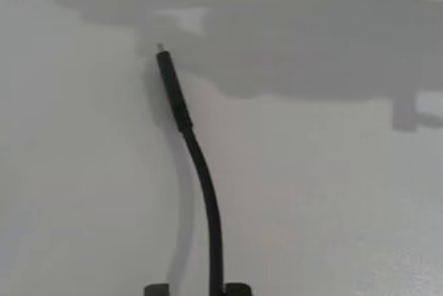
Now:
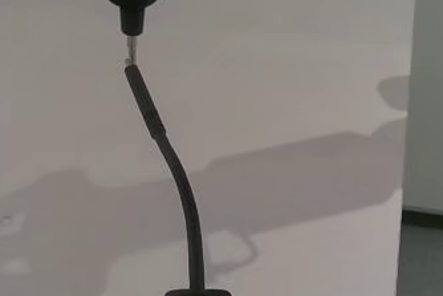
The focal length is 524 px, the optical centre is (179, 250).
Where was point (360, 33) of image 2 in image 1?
out of view
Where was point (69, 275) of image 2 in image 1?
[92, 83]
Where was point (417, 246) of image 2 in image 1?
hidden
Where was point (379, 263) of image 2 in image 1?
out of view
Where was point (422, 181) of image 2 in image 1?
out of view
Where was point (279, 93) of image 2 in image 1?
out of view
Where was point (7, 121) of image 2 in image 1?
out of view
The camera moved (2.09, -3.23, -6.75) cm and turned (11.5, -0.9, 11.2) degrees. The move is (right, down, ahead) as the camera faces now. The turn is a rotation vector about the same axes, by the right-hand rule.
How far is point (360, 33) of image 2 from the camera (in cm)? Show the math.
In image 1: out of view, so can't triangulate
Depth ≈ 43.4 cm
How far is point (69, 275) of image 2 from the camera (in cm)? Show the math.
In image 1: (92, 83)
Lens distortion: small
With the camera's turn undone = (92, 83) rotated by (-11.5, 0.9, -11.2) degrees = (84, 211)
Disparity in y = 211 − 275 = -64 px
Pixels from centre = 211 − 250 = -39 px
Depth = (focal length × move down − pixels from centre × move ahead) / disparity = (524 × (-3.23) − (-39) × (-6.75)) / (-64) = (-1692.52 − 263.25) / (-64) = -1955.77 / (-64) = 30.6 cm
